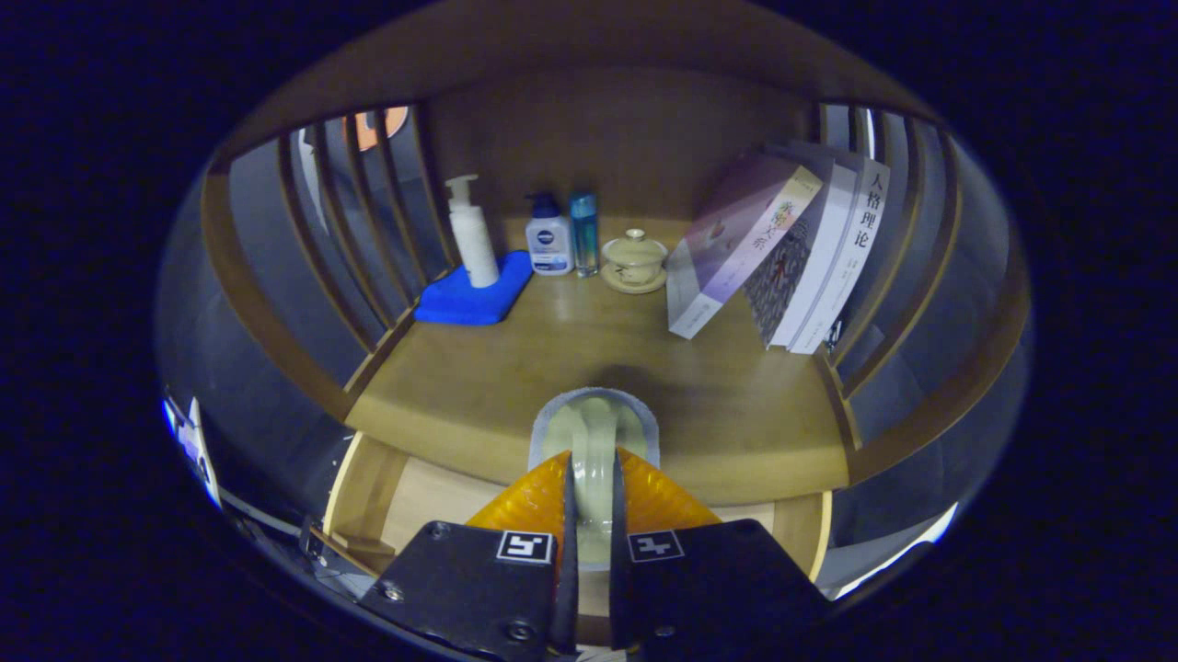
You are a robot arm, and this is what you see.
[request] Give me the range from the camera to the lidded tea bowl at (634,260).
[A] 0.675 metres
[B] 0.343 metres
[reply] [B] 0.343 metres
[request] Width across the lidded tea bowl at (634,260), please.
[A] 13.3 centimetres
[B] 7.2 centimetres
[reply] [B] 7.2 centimetres
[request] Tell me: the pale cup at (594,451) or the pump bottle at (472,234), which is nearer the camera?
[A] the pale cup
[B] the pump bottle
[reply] [A] the pale cup
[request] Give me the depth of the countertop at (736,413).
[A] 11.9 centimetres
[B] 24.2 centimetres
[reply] [B] 24.2 centimetres
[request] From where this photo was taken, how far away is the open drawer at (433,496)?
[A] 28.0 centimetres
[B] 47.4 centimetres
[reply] [A] 28.0 centimetres
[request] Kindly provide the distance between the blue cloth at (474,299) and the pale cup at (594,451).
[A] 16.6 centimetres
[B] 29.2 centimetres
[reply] [B] 29.2 centimetres
